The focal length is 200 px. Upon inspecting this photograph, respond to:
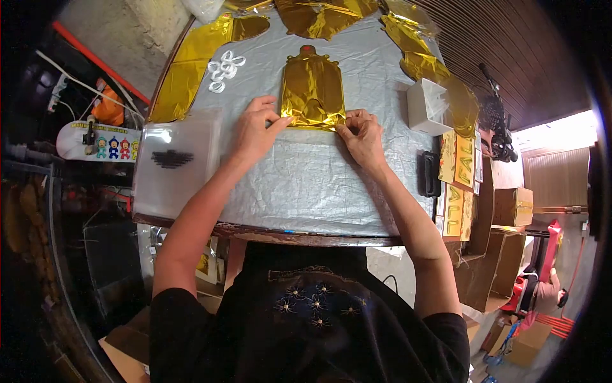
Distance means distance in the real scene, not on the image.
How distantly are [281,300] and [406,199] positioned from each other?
0.266m

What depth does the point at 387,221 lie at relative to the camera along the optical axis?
15.68 inches

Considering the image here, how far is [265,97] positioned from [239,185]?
18.8cm

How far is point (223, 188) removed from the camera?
30.9cm

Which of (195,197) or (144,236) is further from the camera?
(144,236)

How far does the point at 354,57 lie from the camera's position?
0.419 meters

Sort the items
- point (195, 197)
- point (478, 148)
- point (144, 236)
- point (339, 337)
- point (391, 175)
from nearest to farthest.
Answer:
point (339, 337)
point (195, 197)
point (391, 175)
point (478, 148)
point (144, 236)

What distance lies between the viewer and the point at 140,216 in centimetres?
33.6

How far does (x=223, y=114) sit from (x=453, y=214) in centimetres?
61.3

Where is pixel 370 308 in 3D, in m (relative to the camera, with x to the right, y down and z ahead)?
(0.100, 0.171, 0.236)

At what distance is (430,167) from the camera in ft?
1.347

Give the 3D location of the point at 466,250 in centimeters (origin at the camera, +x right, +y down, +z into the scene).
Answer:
(100.3, 36.0, 84.2)

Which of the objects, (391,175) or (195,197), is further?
(391,175)

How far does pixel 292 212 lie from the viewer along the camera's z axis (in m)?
0.385

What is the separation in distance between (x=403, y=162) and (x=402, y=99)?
0.554 ft

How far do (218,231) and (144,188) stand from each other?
0.209 m

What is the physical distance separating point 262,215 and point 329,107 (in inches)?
10.34

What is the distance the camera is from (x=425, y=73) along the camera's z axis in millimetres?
423

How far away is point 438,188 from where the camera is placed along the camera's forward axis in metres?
0.390

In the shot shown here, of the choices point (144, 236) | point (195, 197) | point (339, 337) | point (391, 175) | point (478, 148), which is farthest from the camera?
point (144, 236)

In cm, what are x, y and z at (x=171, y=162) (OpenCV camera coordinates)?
(-28.1, -6.0, 35.3)

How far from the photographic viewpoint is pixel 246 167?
32.1 centimetres
